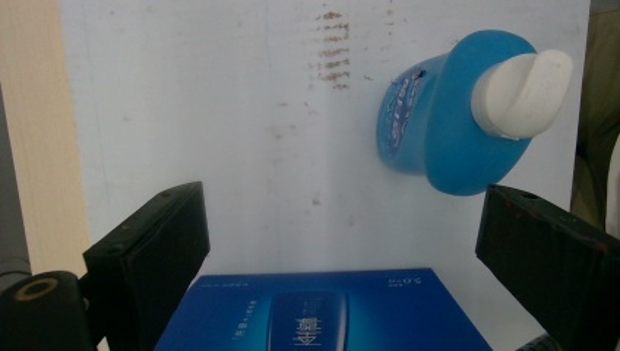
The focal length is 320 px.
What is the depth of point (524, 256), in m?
0.079
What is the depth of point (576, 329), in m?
0.065
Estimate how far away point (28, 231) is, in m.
0.339
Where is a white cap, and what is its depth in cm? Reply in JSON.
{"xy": [522, 87], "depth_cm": 11.9}
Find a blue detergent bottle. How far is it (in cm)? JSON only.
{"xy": [474, 100], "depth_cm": 13.7}
